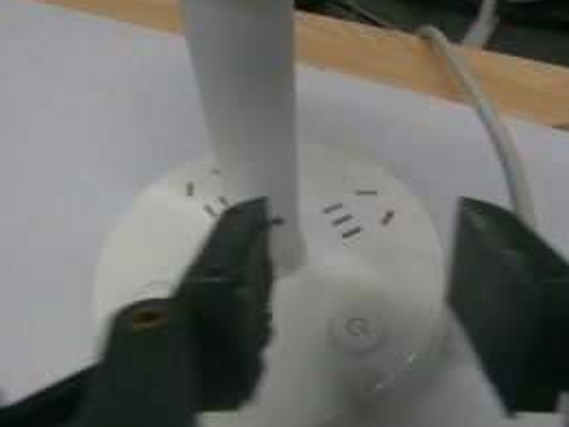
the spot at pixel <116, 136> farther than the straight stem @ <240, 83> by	14.9 cm
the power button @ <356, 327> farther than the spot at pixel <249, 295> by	5.8 cm
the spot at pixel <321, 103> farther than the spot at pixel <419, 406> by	10.9 cm
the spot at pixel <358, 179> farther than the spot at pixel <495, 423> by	3.2 cm
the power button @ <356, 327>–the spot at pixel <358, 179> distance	6.2 cm
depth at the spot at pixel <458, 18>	167.3 cm
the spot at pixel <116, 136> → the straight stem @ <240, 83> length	16.8 cm
